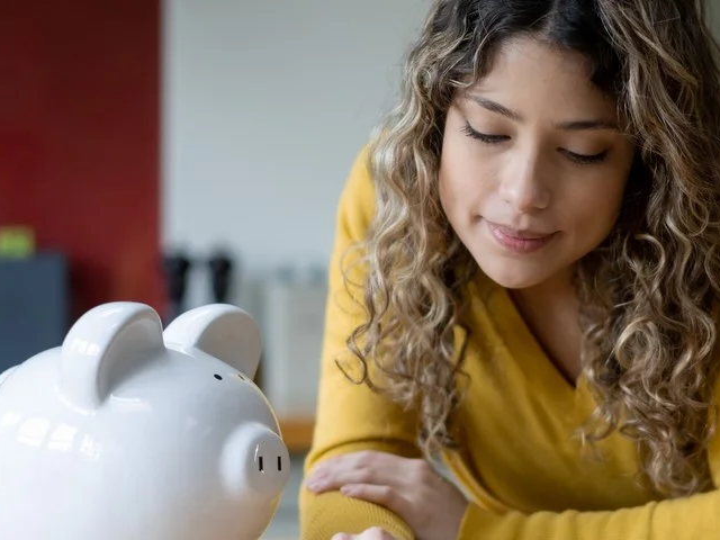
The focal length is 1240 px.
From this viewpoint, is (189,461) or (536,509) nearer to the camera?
(189,461)

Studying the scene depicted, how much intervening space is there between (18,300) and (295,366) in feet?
2.19

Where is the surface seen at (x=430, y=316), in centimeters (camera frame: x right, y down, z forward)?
(6, 4, 114)

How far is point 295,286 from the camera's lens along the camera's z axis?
101 inches

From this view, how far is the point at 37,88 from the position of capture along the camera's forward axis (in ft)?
9.50

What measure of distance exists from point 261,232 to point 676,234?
1.87m

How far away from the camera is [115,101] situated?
9.45ft

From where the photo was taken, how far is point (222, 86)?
282 cm

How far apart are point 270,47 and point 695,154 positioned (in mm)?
1908

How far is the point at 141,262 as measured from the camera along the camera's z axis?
288 centimetres

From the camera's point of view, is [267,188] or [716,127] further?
[267,188]

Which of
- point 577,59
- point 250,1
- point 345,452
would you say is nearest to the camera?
point 577,59

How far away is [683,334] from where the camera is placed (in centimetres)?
106

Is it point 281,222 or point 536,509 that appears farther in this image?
point 281,222

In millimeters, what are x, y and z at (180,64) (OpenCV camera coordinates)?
(-400, -460, 2826)

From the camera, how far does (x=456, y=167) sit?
101 cm

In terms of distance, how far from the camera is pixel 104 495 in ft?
2.42

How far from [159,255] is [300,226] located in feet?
1.07

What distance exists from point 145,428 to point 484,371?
51 centimetres

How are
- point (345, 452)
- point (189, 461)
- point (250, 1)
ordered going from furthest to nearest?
point (250, 1) > point (345, 452) > point (189, 461)

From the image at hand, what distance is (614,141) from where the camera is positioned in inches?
38.4

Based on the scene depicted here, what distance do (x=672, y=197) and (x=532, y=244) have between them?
5.2 inches

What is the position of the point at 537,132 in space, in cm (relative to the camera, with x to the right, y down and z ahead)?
(14, -11, 94)
